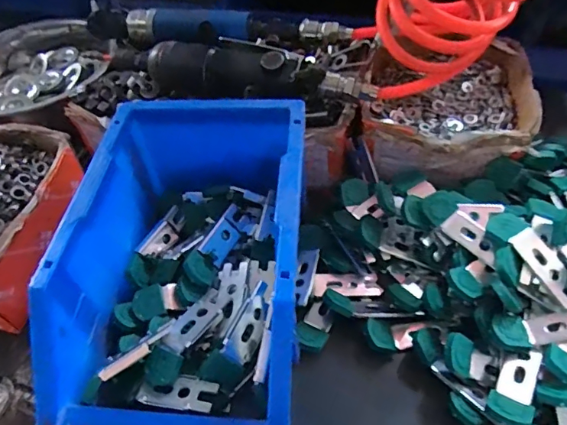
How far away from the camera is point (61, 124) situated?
0.512m

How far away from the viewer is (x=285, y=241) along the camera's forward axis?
0.273 meters

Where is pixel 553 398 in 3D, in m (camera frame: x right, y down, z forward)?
(0.162, 0.112, 0.285)

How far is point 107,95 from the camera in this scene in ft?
1.493

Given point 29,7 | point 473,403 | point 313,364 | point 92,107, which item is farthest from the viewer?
point 29,7

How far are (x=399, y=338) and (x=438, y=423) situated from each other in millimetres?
63

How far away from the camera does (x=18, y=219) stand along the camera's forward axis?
348 mm

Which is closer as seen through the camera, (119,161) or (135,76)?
(119,161)

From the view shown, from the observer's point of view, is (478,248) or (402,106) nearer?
(478,248)

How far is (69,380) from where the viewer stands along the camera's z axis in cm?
28.1

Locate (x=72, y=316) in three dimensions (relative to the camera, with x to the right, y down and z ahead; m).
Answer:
(-0.131, 0.065, 0.287)

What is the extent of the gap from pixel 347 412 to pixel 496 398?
0.093m

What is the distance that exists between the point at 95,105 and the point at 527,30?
469 millimetres

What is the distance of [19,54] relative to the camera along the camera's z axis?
580mm

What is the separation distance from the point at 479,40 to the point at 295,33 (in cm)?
17.3

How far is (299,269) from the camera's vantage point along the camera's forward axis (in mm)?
379

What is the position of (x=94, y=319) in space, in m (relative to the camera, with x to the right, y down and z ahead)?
(-0.129, 0.072, 0.314)

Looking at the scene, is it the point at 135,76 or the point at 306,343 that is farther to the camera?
the point at 135,76

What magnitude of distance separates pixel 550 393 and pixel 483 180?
16.6 cm

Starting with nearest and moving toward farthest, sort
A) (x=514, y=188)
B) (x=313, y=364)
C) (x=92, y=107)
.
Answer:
(x=313, y=364)
(x=514, y=188)
(x=92, y=107)

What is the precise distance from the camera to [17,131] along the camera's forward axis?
0.430m

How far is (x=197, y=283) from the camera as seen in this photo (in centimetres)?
33.9

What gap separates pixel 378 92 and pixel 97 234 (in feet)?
0.791
